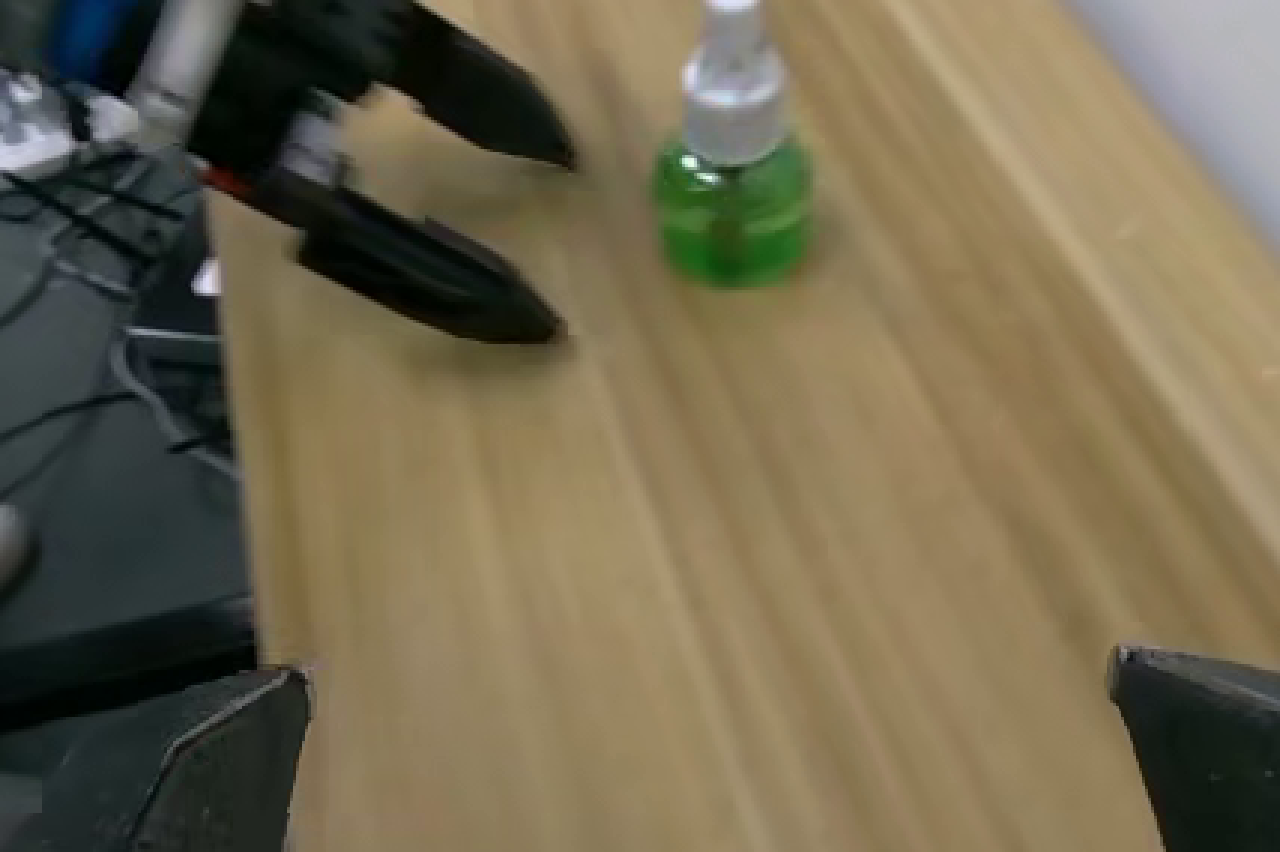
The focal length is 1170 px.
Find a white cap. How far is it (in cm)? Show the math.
Position in the image: (731, 79)
Edge pixels: (682, 76), (781, 71)
Apparent size = √((781 − 682)² + (76 − 71)²) = 99 px
Physical size ≈ 2.8 cm
Distance = focal length × physical size ÷ apparent size = 1170 × 2.8 ÷ 99 = 33.1 cm
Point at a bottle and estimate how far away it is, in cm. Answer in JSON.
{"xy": [731, 177], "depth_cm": 34.2}
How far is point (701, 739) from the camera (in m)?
0.284
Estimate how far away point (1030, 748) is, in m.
0.275
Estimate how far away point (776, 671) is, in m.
0.290
